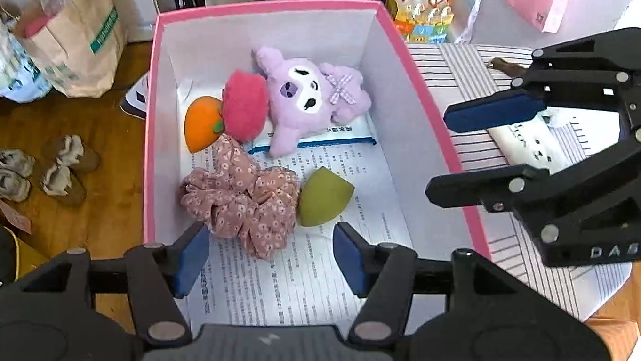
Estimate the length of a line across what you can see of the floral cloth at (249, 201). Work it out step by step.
Physical size ≈ 9.4 cm
Opposite edges: (193, 170), (294, 226)
Apparent size = sqrt((294 - 193)^2 + (226 - 170)^2) = 115 px
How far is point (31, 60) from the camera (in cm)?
87.5
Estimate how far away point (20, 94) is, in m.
0.931
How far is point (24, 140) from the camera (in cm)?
109.0
